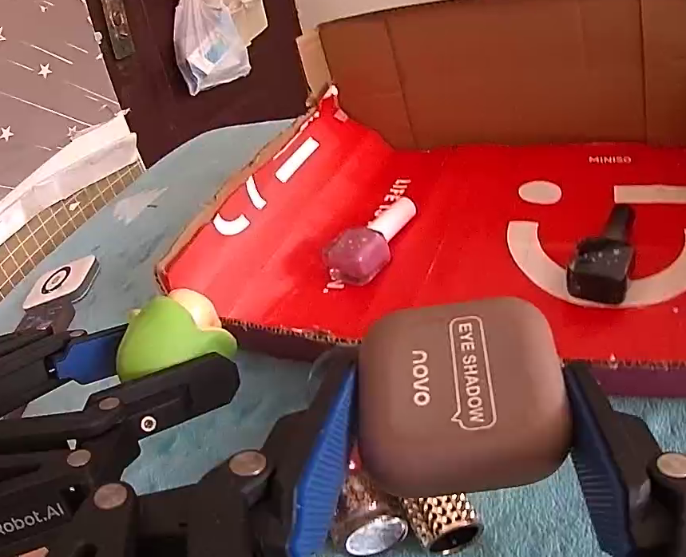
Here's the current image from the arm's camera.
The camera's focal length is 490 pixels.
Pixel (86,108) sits 82.9 centimeters from the camera.
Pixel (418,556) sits 17.0 centimeters from the camera.
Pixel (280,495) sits 7.5 centimeters from the camera.
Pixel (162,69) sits 103.9 centimeters from the camera.
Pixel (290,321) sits 30.2 centimeters from the camera.
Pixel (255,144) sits 59.6 centimeters from the camera.
